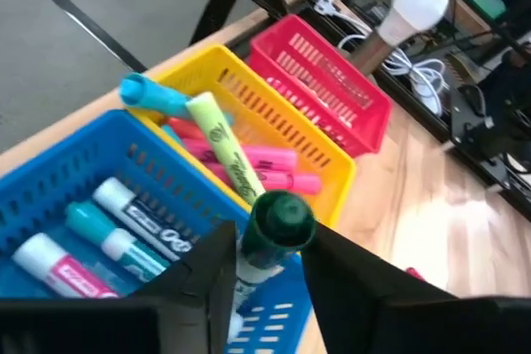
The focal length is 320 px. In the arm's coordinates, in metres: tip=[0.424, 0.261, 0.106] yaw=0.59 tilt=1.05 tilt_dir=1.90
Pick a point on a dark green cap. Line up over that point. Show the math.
Dark green cap: pixel (278, 221)
Where the gripper would land: (181, 314)
Error right in the picture: about -0.011 m, ignoring height (the point only appears right of the landing spot because of the viewpoint)
Error up in the picture: about -0.009 m, ignoring height (the point only appears above the landing spot because of the viewpoint)
Picture right, in the arm's axes = (cos(yaw), sin(yaw)) = (cos(0.59), sin(0.59)) = (0.831, 0.556)
Picture up, in the arm's axes = (-sin(yaw), cos(yaw)) = (-0.556, 0.831)
Move = error right * picture right + error up * picture up = -0.011 * (0.831, 0.556) + (-0.009) * (-0.556, 0.831) = (-0.004, -0.014) m
Goal = tip + move = (0.424, 0.261) + (-0.004, -0.014) = (0.420, 0.247) m
Distance to move = sqrt((-0.004)^2 + (-0.014)^2) = 0.015 m
Lined up already (within 0.02 m)? 0.015 < 0.02, so yes
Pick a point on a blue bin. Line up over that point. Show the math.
Blue bin: pixel (44, 212)
Where the gripper would land: (181, 314)
Error right in the picture: about -0.086 m
Error up in the picture: about 0.036 m
Picture right, in the arm's axes = (cos(yaw), sin(yaw)) = (cos(0.59), sin(0.59)) = (0.831, 0.556)
Picture up, in the arm's axes = (-sin(yaw), cos(yaw)) = (-0.556, 0.831)
Move = error right * picture right + error up * picture up = -0.086 * (0.831, 0.556) + 0.036 * (-0.556, 0.831) = (-0.091, -0.018) m
Goal = tip + move = (0.424, 0.261) + (-0.091, -0.018) = (0.333, 0.243) m
Distance to move = sqrt((-0.091)^2 + (-0.018)^2) = 0.093 m
Lined up already (within 0.02 m)? 0.093 >= 0.02, so no
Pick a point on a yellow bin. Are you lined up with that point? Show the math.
Yellow bin: pixel (298, 128)
Where the gripper would land: (181, 314)
Error right in the picture: about 0.067 m
Error up in the picture: about 0.141 m
Picture right, in the arm's axes = (cos(yaw), sin(yaw)) = (cos(0.59), sin(0.59)) = (0.831, 0.556)
Picture up, in the arm's axes = (-sin(yaw), cos(yaw)) = (-0.556, 0.831)
Move = error right * picture right + error up * picture up = 0.067 * (0.831, 0.556) + 0.141 * (-0.556, 0.831) = (-0.023, 0.154) m
Goal = tip + move = (0.424, 0.261) + (-0.023, 0.154) = (0.401, 0.415) m
Distance to move = sqrt((-0.023)^2 + 0.154^2) = 0.156 m
Lined up (within 0.02 m)? 0.156 >= 0.02, so no
